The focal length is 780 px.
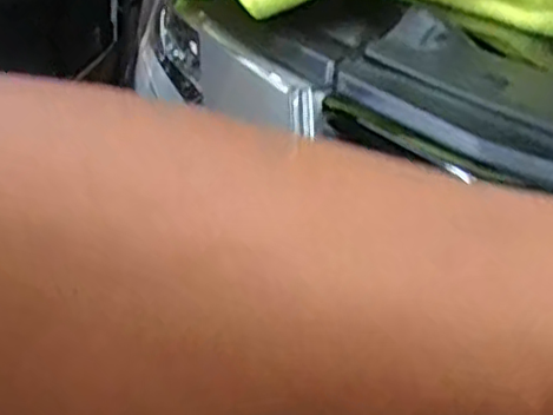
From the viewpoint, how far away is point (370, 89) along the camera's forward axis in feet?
1.18

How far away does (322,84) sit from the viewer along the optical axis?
0.36 m

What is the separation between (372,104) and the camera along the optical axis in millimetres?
351

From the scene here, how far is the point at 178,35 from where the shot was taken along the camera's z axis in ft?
1.88

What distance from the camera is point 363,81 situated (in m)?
0.36

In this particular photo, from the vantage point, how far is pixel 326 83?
363 mm
